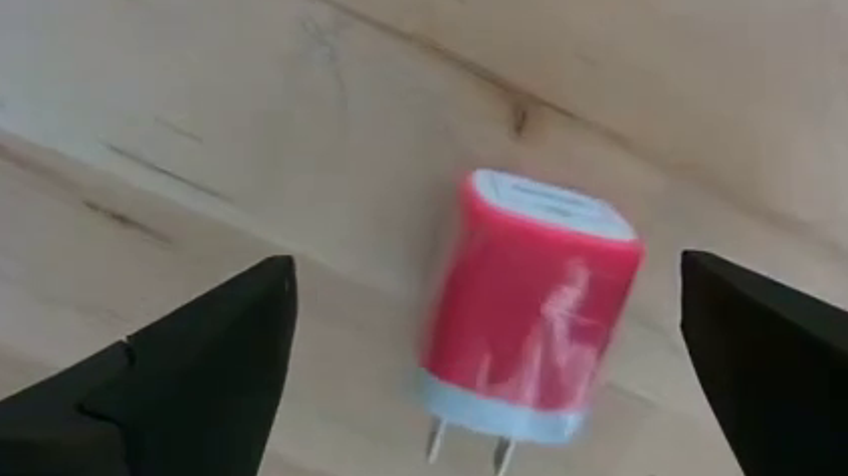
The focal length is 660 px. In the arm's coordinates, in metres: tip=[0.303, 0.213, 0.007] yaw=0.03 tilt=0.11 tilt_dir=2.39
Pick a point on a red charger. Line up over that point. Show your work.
Red charger: pixel (525, 314)
Spot straight below the gripper: (505, 287)
Offset right in the picture ≈ 0.003 m
Offset up in the picture ≈ -0.001 m
Picture right, in the arm's axes = (cos(yaw), sin(yaw)) = (cos(0.03), sin(0.03)) = (1.000, 0.030)
Picture up, in the arm's axes = (-sin(yaw), cos(yaw)) = (-0.030, 1.000)
Move = offset right × picture right + offset up × picture up = 0.003 × (1.000, 0.030) + (-0.001) × (-0.030, 1.000) = (0.003, -0.001) m
Goal = tip + move = (0.303, 0.213) + (0.003, -0.001) = (0.306, 0.212) m
Distance to move = √(0.003² + (-0.001)²) = 0.003 m
Already lined up (within 0.02 m)? 0.003 < 0.02, so yes
